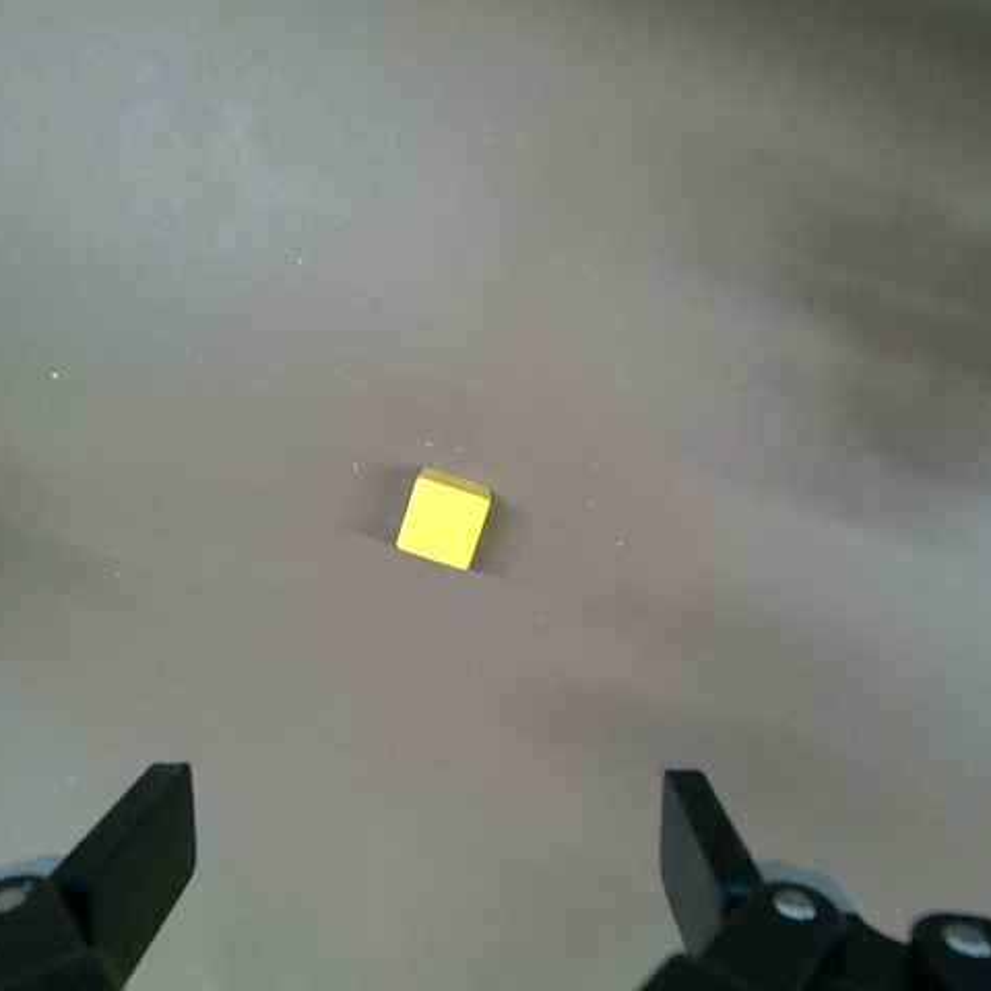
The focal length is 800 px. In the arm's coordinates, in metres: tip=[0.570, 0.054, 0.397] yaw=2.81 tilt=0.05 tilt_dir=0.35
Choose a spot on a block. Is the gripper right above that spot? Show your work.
Block: pixel (444, 519)
Where the gripper would land: (487, 510)
Offset right in the picture ≈ -0.028 m
Offset up in the picture ≈ -0.005 m
Picture right, in the arm's axes = (cos(yaw), sin(yaw)) = (cos(2.81), sin(2.81)) = (-0.946, 0.326)
Picture up, in the arm's axes = (-sin(yaw), cos(yaw)) = (-0.326, -0.946)
Move = offset right × picture right + offset up × picture up = -0.028 × (-0.946, 0.326) + (-0.005) × (-0.326, -0.946) = (0.028, -0.004) m
New position = tip + move = (0.570, 0.054) + (0.028, -0.004) = (0.598, 0.050) m
Length of the move = √(0.028² + (-0.004)²) = 0.028 m
Lined up (within 0.02 m)? 0.028 ≥ 0.02, so no
